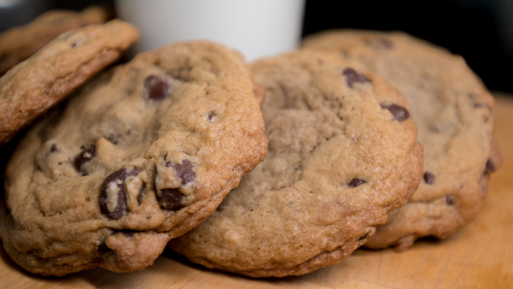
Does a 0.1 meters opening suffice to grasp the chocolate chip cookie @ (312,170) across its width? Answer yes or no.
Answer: Yes
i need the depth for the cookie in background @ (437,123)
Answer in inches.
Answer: 8.4 inches
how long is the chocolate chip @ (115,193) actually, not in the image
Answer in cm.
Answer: 1.4 centimeters
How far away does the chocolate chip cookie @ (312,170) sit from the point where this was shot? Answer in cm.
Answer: 17.7 centimeters
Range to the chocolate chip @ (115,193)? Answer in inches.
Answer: 6.3 inches
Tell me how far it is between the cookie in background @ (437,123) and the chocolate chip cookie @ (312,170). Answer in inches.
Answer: 2.5 inches
